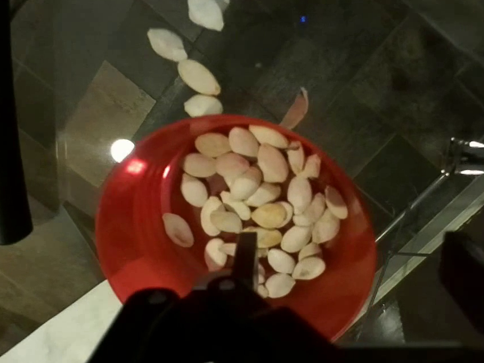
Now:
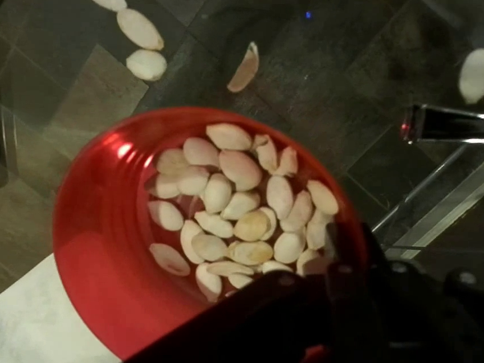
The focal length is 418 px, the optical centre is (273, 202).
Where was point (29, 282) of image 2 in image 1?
[81, 307]
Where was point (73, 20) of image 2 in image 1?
[133, 68]
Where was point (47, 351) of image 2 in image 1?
out of view
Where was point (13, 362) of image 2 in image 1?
out of view
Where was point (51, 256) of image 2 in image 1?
[104, 282]
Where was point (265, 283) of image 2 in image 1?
on the gripper
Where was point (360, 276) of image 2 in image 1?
on the gripper
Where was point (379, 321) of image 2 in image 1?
on the gripper
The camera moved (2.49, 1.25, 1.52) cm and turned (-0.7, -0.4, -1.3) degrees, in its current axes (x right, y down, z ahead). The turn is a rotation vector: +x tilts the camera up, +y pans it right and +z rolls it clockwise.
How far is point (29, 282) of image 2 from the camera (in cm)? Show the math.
Match in image 1: (81, 307)
Lens distortion: small
Corrected for the turn = (81, 307) rotated by (0.7, 0.4, 1.3) degrees = (83, 297)
Shift in x = 83 − 29 = 54 px
Pixels from centre = 83 − 273 = -190 px
Depth = (focal length × move right − pixels from centre × move ahead) / shift = (418 × 2.49 − (-190) × 1.52) / 54 = (1040.82 − (-288.8)) / 54 = 1329.62 / 54 = 24.6 cm
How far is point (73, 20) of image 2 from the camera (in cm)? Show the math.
Match in image 1: (133, 68)
Lens distortion: small
Corrected for the turn = (133, 68) rotated by (0.7, 0.4, 1.3) degrees = (139, 60)
Shift in x = 139 − 73 = 66 px
Pixels from centre = 139 − 273 = -134 px
Depth = (focal length × move right − pixels from centre × move ahead) / shift = (418 × 2.49 − (-134) × 1.52) / 66 = (1040.82 − (-203.68)) / 66 = 1244.5 / 66 = 18.9 cm
